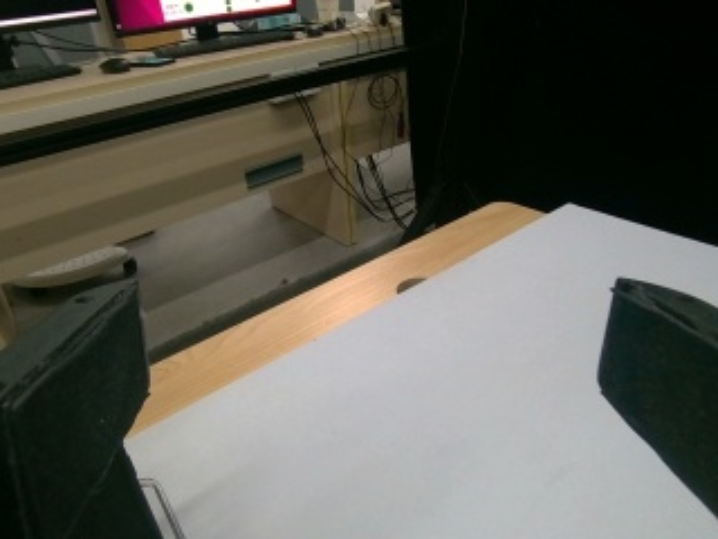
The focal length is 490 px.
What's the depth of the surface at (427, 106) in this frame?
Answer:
143.2 cm, roughly.
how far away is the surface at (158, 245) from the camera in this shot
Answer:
Somewhere near 196.3 cm.
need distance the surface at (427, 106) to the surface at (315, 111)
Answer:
Approximately 35.0 cm.
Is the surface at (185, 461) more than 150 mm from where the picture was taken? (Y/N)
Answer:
Y.
